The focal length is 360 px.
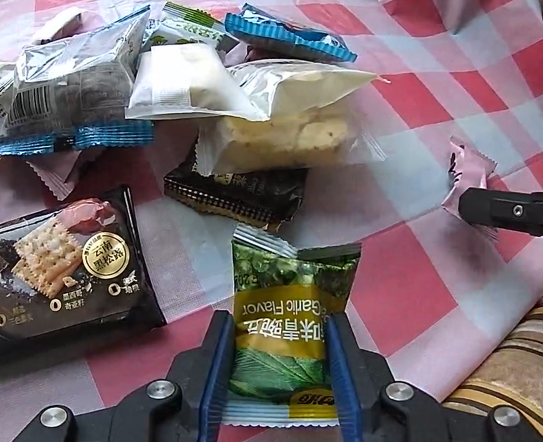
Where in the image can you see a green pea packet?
[290,322]

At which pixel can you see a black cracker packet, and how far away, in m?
(31, 279), 0.117 m

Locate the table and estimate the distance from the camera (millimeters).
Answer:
(403, 279), 171 millimeters

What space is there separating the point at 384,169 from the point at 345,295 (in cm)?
11.0

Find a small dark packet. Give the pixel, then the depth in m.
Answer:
(237, 191), 0.161 m

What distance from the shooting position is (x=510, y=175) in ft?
0.797

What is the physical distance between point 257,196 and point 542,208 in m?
0.122

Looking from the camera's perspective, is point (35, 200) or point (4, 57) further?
point (4, 57)

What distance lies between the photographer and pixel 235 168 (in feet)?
0.510

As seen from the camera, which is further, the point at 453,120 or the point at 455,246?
the point at 453,120

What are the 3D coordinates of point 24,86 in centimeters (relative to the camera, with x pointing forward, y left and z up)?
(12.6, 11.0, 6.0)

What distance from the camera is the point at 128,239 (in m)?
0.139

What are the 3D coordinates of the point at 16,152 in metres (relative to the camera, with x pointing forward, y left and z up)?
(0.133, 0.115, 0.031)

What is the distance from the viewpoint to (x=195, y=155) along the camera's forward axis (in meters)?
0.163

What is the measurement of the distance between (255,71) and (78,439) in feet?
0.534

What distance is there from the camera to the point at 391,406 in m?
0.071

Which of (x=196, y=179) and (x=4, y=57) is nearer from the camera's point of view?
(x=196, y=179)

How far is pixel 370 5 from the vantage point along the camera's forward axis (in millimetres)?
333

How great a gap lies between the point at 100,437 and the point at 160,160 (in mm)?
137

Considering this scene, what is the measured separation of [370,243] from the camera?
178 millimetres

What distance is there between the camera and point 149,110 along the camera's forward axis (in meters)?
0.129
